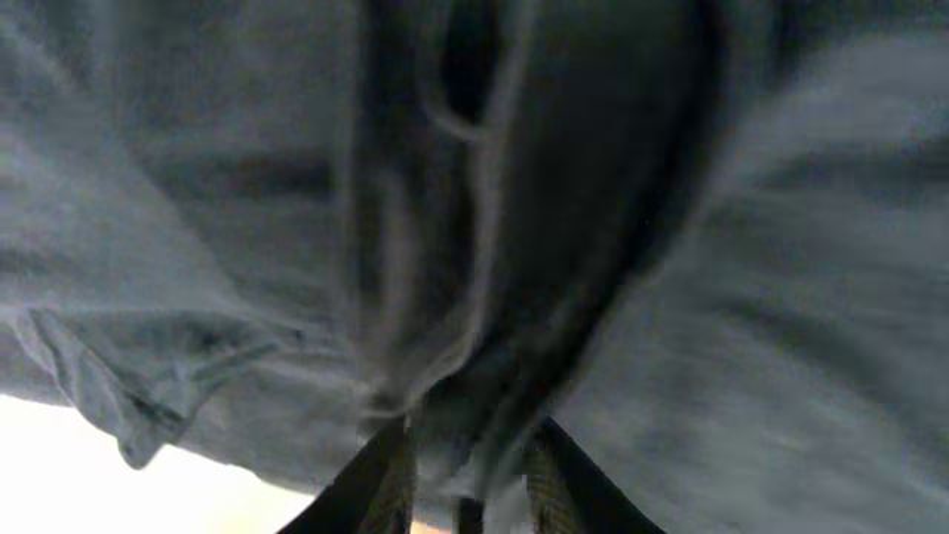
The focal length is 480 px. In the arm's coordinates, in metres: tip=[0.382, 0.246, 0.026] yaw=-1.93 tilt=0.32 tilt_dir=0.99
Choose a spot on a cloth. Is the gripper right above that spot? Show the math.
Cloth: at (614, 242)
Where the gripper would land: (487, 404)
Error right in the image: about 0.023 m
Error up in the image: about 0.039 m
Image right, in the arm's axes = (cos(yaw), sin(yaw)) = (cos(-1.93), sin(-1.93)) = (-0.352, -0.936)
Image up, in the arm's axes = (-sin(yaw), cos(yaw)) = (0.936, -0.352)
Move = error right * image right + error up * image up = 0.023 * (-0.352, -0.936) + 0.039 * (0.936, -0.352) = (0.028, -0.035) m
Target = tip + move = (0.382, 0.246) + (0.028, -0.035) = (0.410, 0.211) m
Distance to move = sqrt(0.028^2 + (-0.035)^2) = 0.045 m
Lined up (within 0.02 m)? 0.045 >= 0.02, so no
